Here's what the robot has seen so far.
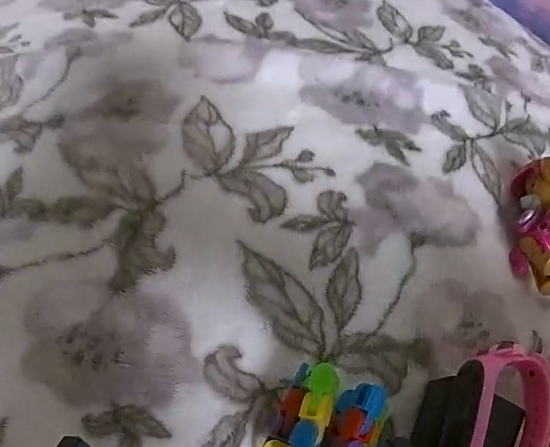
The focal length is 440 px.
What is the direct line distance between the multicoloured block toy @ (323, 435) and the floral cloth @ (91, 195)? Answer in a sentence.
In the real scene, the multicoloured block toy @ (323, 435) and the floral cloth @ (91, 195) are separated by 14.8 cm, point to point.
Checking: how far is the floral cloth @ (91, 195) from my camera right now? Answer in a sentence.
From where the picture was taken, the floral cloth @ (91, 195) is about 19.4 cm away.
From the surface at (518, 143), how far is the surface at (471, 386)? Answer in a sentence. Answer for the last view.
The distance from the surface at (518, 143) to the surface at (471, 386) is 19.2 cm.
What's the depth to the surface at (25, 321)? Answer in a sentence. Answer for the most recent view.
The distance from the camera to the surface at (25, 321) is 16.2 cm.
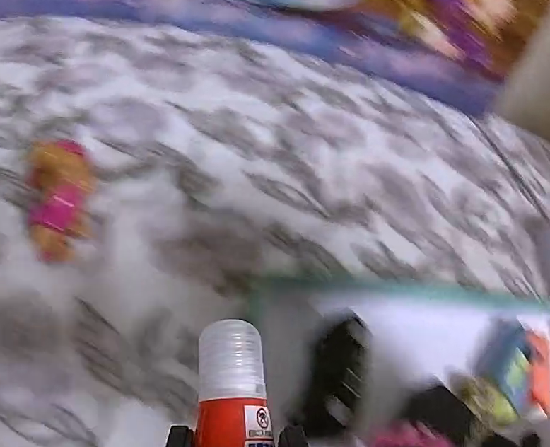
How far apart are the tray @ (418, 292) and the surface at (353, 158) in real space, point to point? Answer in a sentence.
The straight-line distance between the tray @ (418, 292) and the surface at (353, 158) is 13.3 cm.
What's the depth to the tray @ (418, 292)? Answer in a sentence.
The range from the camera to the tray @ (418, 292) is 26.4 cm.
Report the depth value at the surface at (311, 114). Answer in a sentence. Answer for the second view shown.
Along the camera's viewing axis, the surface at (311, 114) is 37.1 cm out.
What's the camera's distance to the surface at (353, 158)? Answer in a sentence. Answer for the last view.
The surface at (353, 158) has a depth from the camera of 35.3 cm.
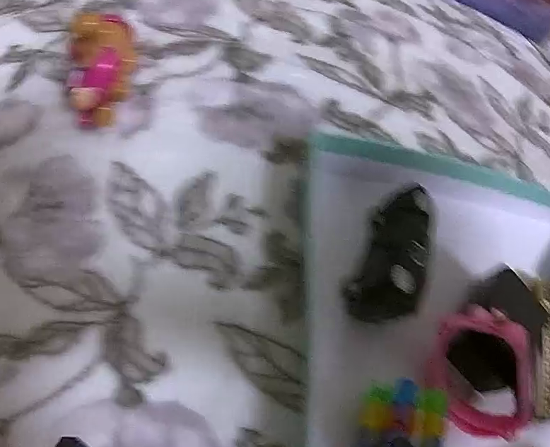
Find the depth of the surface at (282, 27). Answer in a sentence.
The camera sees the surface at (282, 27) at a depth of 29.3 cm.
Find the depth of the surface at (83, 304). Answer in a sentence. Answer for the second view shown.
The image puts the surface at (83, 304) at a depth of 22.2 cm.
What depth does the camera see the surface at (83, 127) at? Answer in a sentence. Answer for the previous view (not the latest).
The camera depth at the surface at (83, 127) is 28.6 cm.
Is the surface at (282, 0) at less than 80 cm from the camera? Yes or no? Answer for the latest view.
yes
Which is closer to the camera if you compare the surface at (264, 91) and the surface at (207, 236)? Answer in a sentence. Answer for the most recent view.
Weighing the surface at (264, 91) against the surface at (207, 236) for camera distance, the nearer is the surface at (207, 236).
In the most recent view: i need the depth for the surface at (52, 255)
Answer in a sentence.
The estimated depth of the surface at (52, 255) from the camera is 18.8 cm.
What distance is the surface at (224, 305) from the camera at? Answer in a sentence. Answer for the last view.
The depth of the surface at (224, 305) is 19.4 cm.
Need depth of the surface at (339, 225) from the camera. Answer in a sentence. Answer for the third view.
The camera depth at the surface at (339, 225) is 22.3 cm.
